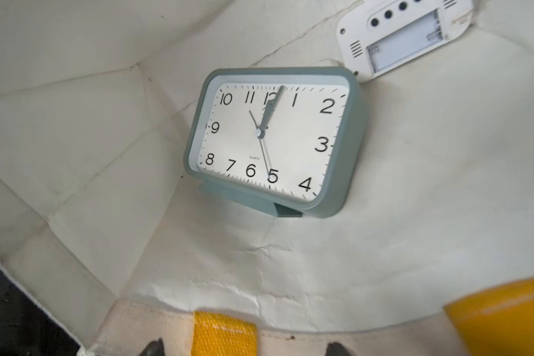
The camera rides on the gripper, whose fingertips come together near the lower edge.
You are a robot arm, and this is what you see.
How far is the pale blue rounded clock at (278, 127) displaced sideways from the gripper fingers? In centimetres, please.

2.3 cm right

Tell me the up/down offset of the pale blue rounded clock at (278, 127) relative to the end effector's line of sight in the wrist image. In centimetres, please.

4.7 cm up

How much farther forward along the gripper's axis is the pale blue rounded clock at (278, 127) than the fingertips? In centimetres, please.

About 12.0 cm

